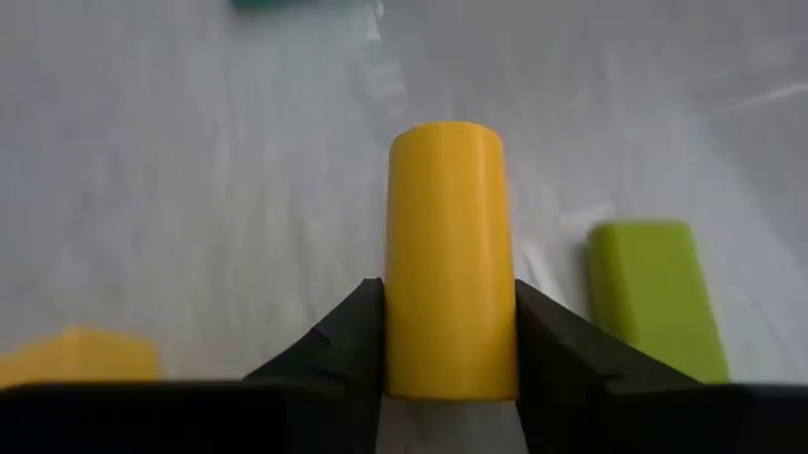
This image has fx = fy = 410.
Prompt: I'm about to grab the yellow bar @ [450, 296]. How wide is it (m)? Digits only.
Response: 0.027

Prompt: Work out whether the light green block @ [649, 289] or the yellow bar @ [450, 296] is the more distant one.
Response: light green block

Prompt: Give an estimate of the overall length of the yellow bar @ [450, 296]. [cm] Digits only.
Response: 5.9

